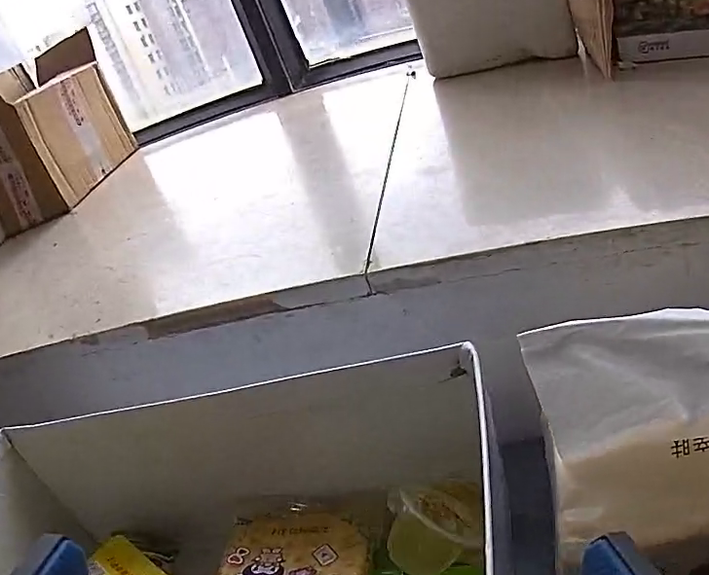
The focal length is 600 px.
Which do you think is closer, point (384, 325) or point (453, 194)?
point (384, 325)

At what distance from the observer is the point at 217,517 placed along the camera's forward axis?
1.052 ft

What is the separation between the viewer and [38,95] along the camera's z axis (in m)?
0.658

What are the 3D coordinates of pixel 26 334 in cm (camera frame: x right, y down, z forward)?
(-24.6, 2.9, 40.2)

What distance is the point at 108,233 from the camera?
53.6 centimetres

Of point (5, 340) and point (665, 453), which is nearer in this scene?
point (665, 453)

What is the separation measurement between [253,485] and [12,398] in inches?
9.38

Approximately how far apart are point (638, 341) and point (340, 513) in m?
0.172

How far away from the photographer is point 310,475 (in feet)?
0.960

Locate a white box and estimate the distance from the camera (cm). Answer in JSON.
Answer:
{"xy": [242, 446], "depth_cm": 28.9}

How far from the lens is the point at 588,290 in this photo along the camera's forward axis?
0.288 metres

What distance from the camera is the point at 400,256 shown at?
0.312m

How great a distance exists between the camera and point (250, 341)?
13.40 inches

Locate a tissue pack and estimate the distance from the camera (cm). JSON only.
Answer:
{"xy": [699, 475], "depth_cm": 19.6}

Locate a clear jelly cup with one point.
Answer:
(427, 533)

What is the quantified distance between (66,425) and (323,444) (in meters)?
0.149

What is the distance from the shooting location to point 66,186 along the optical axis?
68.9 cm

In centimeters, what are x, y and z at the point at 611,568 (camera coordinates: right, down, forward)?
(4.6, 4.8, 9.0)

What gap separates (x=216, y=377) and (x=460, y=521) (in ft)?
0.561

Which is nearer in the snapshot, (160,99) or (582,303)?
(582,303)
